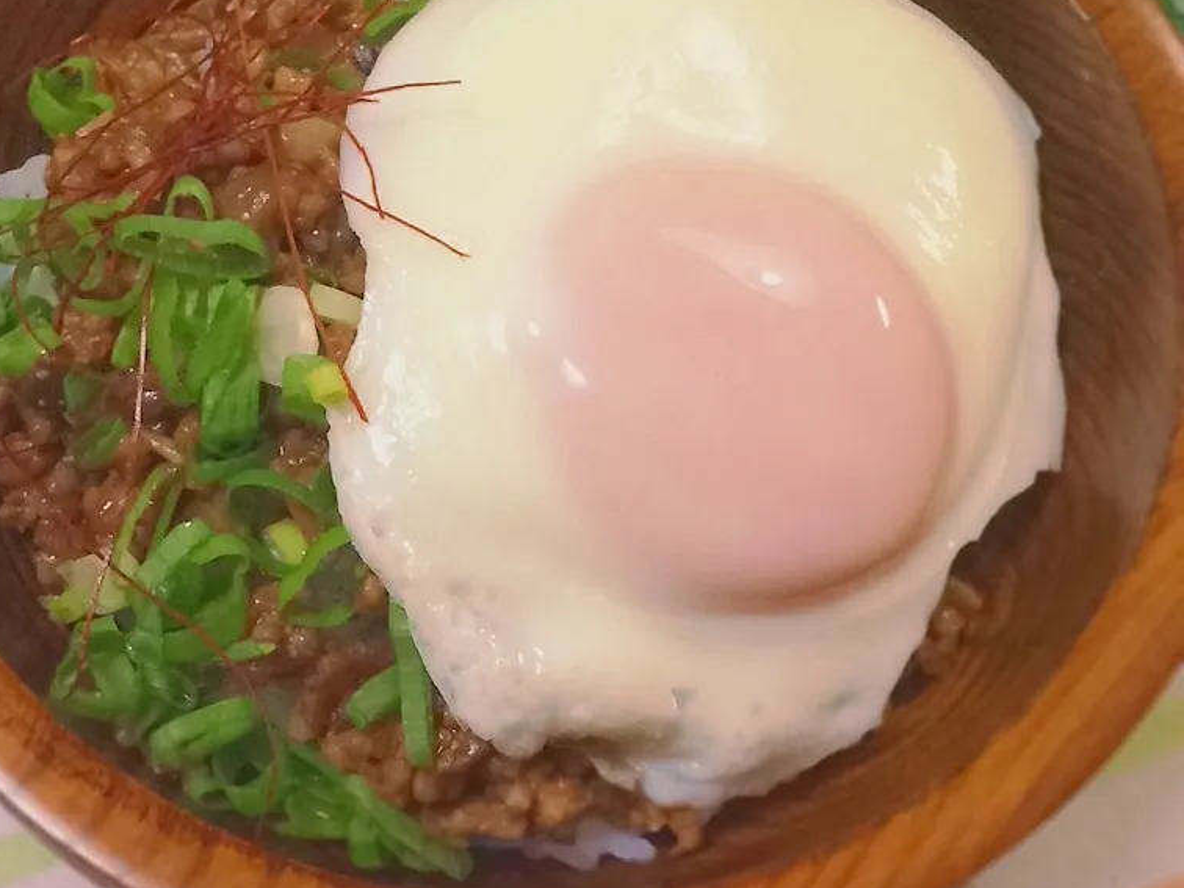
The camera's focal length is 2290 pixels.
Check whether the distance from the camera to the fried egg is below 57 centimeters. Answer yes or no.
Yes

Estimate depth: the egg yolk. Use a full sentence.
The egg yolk is at a depth of 25.8 centimeters.

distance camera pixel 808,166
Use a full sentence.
From where the picture was taken, pixel 808,166 is about 26.8 centimeters away.

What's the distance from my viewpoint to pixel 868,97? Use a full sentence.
Measured from the camera, pixel 868,97 is 27.4 centimeters away.

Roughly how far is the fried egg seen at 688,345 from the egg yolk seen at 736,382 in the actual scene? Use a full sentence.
The real-world distance between the fried egg seen at 688,345 and the egg yolk seen at 736,382 is approximately 0.7 centimeters.

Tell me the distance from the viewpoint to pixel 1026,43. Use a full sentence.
Pixel 1026,43 has a depth from the camera of 29.5 centimeters.

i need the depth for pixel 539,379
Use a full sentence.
Pixel 539,379 has a depth from the camera of 26.1 centimeters.

